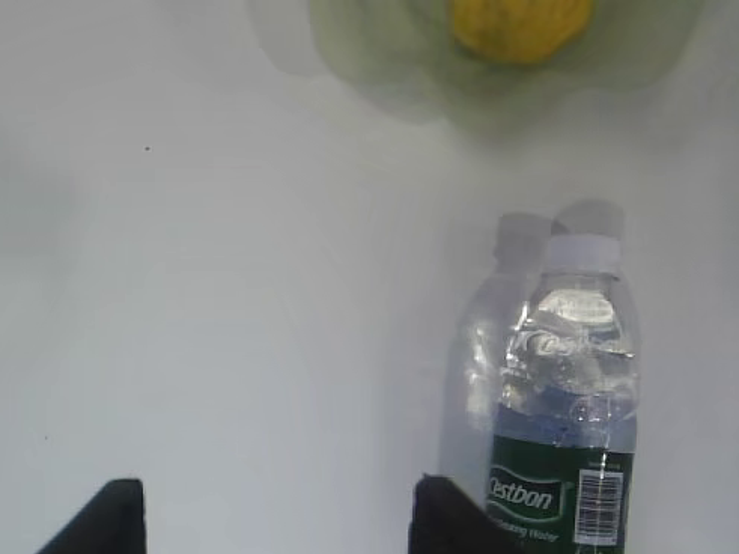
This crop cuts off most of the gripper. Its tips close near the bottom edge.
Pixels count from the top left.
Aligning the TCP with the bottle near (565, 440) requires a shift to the right.
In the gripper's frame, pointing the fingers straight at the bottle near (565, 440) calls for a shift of 12.5 cm right and 8.2 cm down.
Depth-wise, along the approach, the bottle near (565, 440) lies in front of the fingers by 18.0 cm.
